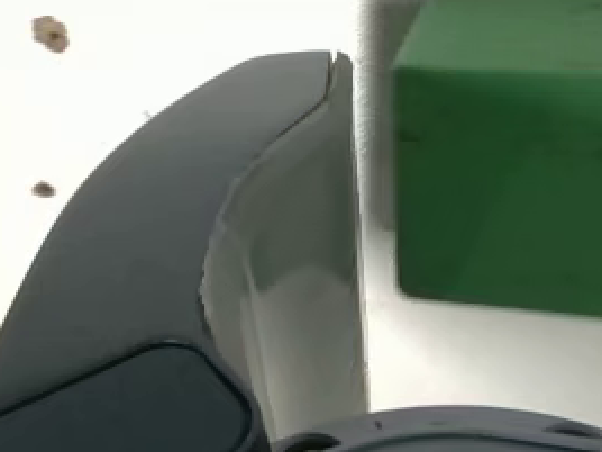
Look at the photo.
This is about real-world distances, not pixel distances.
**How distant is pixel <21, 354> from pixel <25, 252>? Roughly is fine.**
approx. 14 cm

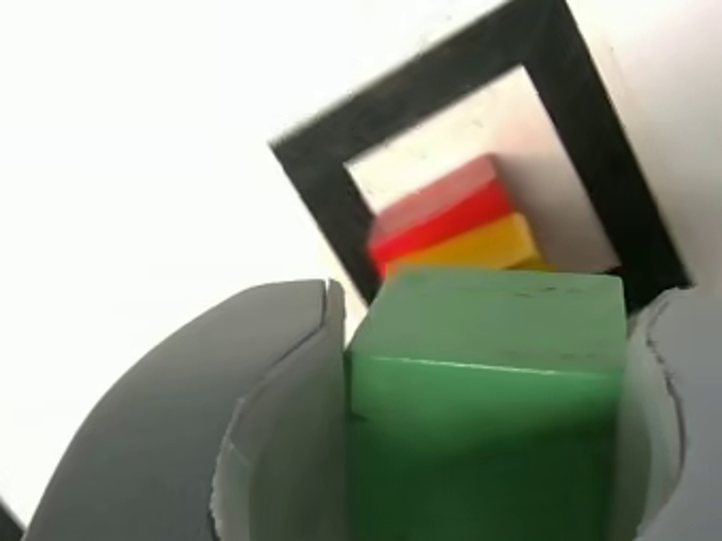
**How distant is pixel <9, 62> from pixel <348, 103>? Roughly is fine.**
approx. 11 cm

